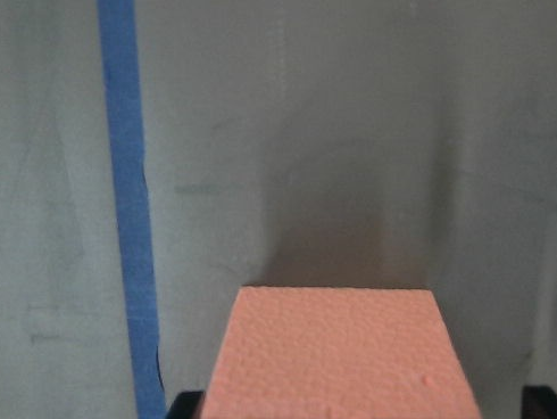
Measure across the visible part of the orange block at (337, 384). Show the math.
Actual size ≈ 5.7 cm
Edges: (210, 384), (467, 384)
Apparent size = 467 − 210 = 257 px
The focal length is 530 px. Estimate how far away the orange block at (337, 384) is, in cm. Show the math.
Distance = focal length × actual size ÷ apparent size = 530 × 5.7 ÷ 257 = 11.8 cm
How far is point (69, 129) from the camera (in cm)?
15.1
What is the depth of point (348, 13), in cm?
14.0
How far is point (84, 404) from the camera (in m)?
0.179
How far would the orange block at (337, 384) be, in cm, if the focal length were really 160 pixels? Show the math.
Distance = focal length × actual size ÷ apparent size = 160 × 5.7 ÷ 257 = 3.5 cm
